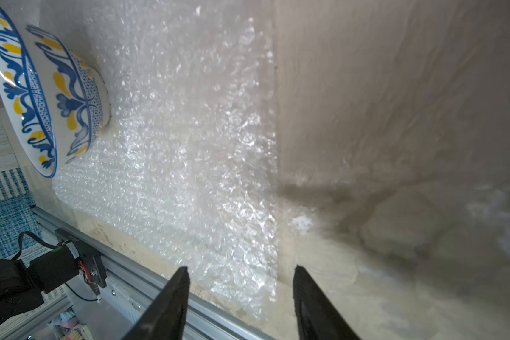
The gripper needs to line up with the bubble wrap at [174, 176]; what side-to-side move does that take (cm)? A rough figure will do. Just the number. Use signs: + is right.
-6

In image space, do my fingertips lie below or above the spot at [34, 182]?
below

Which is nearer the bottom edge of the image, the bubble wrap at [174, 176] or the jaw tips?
the jaw tips

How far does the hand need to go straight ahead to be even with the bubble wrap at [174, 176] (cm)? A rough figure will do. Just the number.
8

